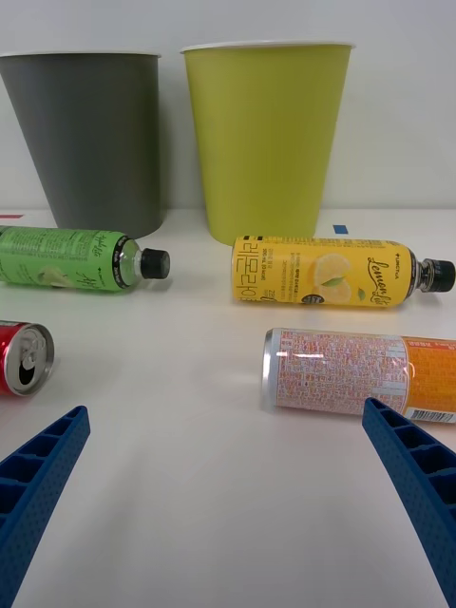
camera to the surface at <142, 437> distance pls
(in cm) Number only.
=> 24.2
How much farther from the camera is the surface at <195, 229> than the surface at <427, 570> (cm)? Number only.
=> 40.1
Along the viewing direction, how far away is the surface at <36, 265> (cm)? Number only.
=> 38.6
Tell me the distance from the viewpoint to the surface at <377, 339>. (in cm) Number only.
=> 23.9
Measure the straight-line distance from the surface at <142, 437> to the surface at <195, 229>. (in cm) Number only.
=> 38.9
